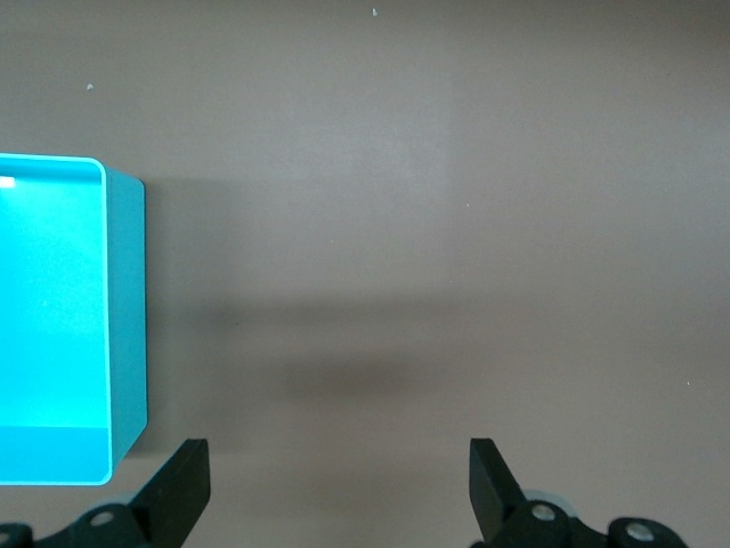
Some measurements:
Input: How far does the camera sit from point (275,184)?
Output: about 505 millimeters
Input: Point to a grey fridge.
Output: grey fridge not visible
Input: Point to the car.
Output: not in the image
